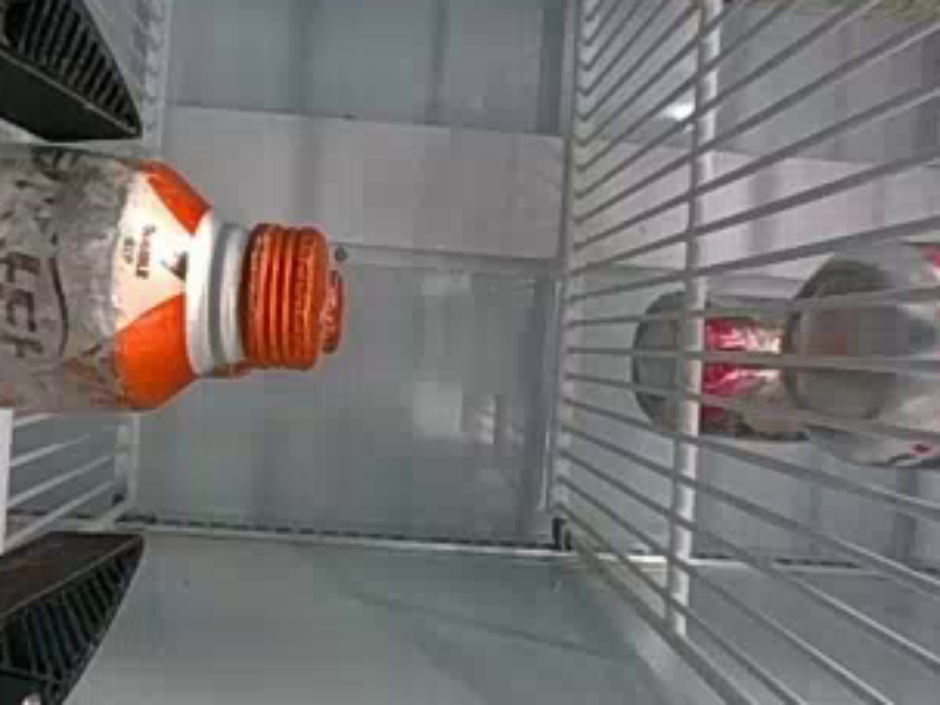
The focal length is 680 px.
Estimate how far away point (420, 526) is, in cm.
45.6
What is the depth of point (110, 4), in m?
0.413
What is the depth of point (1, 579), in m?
0.140
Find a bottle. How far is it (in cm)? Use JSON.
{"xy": [10, 271], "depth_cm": 14.7}
